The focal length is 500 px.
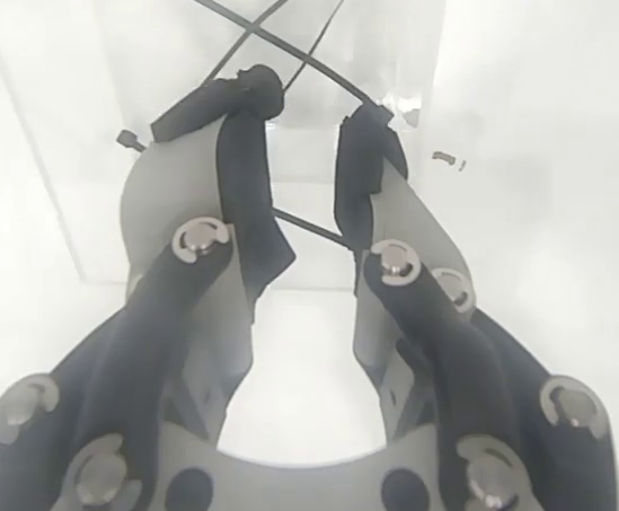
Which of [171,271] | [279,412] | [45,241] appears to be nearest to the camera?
[171,271]

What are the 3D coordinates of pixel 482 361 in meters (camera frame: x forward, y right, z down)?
(0.081, 0.026, 0.014)

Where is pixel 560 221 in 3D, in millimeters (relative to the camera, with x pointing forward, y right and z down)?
(182, 90, -14)

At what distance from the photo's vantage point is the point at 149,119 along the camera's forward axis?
16.0 centimetres

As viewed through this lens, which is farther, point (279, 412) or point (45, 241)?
point (279, 412)

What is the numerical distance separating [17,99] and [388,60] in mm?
122

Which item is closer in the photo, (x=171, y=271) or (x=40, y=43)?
(x=171, y=271)

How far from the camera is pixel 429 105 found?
15.0 centimetres

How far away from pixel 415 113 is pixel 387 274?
8.8cm

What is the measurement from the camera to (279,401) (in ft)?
0.92

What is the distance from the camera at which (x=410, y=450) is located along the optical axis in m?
0.08

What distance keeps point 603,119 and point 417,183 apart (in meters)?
0.06

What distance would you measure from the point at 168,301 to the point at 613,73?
0.456 ft

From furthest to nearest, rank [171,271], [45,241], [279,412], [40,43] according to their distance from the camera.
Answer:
[279,412], [45,241], [40,43], [171,271]

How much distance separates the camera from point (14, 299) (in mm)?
235

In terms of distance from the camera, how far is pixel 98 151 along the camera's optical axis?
17.2 centimetres

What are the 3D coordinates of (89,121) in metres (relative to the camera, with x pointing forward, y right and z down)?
(0.163, -0.074, -0.046)

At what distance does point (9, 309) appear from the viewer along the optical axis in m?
0.24

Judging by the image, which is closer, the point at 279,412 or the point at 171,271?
the point at 171,271

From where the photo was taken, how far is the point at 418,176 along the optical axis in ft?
0.56

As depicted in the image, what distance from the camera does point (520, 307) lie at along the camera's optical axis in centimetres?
21.6

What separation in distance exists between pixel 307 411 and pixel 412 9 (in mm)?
212
